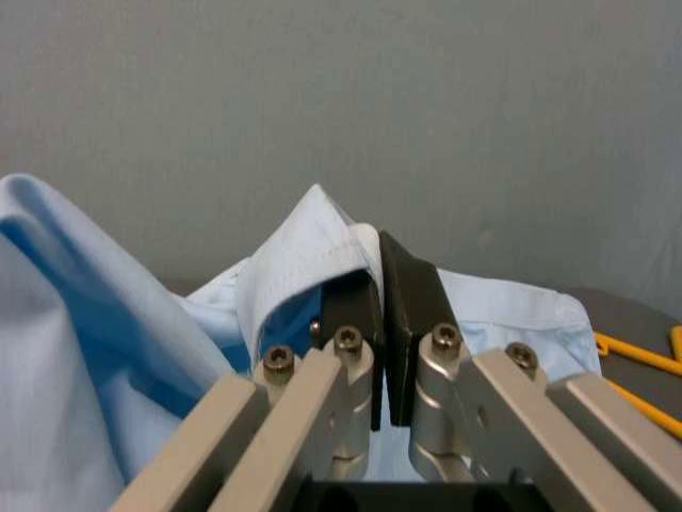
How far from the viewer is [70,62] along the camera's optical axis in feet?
1.098

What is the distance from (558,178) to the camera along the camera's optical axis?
47.3 cm

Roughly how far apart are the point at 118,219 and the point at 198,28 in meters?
0.191

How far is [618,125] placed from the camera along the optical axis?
455 mm

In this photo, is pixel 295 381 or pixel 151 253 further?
pixel 151 253

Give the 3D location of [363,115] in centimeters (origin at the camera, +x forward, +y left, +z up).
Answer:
(40.0, -3.0, 12.4)

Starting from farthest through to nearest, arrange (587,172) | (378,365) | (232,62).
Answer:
(587,172) → (232,62) → (378,365)

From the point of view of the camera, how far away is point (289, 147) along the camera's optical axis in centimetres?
40.2

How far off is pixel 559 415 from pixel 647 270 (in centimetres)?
67.3

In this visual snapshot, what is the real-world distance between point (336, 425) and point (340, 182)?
1.188ft

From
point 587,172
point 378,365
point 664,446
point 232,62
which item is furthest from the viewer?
point 587,172

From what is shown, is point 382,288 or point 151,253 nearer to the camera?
point 382,288

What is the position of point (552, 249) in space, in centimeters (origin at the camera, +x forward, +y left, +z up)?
(52.0, -32.5, 1.1)

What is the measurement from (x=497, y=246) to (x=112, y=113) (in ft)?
1.644

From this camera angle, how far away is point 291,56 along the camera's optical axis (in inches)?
14.35

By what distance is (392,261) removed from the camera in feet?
0.398

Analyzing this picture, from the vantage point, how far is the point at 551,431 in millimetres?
63

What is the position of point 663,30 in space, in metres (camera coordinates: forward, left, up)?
(0.415, -0.392, 0.207)

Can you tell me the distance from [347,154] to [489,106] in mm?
178

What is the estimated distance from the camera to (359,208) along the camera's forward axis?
0.446 metres

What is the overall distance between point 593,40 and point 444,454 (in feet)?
1.559

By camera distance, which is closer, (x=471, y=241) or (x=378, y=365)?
(x=378, y=365)

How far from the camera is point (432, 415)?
0.093 meters
